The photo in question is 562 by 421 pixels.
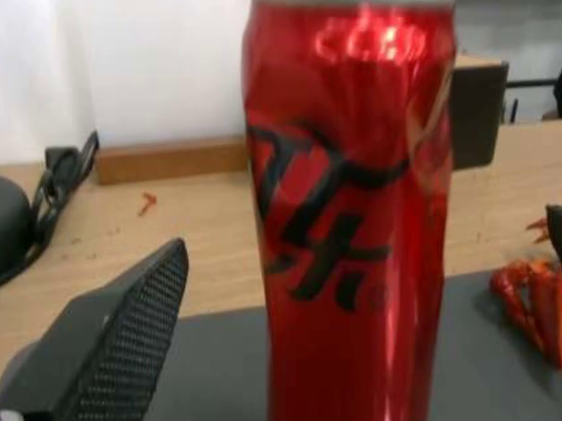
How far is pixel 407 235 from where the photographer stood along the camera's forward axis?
3.94 inches

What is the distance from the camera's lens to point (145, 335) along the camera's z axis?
99mm

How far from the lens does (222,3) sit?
41.8cm

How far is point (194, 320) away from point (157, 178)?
18.6 cm

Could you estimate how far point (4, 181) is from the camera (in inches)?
14.21

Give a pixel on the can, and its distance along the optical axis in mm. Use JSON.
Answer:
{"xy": [349, 248], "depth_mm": 100}

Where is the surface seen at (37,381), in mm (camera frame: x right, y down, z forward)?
(-41, 22, 78)

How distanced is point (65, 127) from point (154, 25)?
12.0 centimetres

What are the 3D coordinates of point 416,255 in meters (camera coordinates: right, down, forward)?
(0.033, 0.008, 0.104)

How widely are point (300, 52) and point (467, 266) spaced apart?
24.3 centimetres

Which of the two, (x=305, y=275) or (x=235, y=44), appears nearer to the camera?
(x=305, y=275)

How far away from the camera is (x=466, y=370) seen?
0.720 ft

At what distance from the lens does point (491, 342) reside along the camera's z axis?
23.3 centimetres

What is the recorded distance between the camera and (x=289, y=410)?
0.401 ft

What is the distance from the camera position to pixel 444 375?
21.8cm

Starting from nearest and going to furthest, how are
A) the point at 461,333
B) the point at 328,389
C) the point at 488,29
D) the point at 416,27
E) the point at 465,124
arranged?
the point at 416,27
the point at 328,389
the point at 461,333
the point at 465,124
the point at 488,29

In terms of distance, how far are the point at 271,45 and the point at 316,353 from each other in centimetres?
5.8

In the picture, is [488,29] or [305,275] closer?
[305,275]
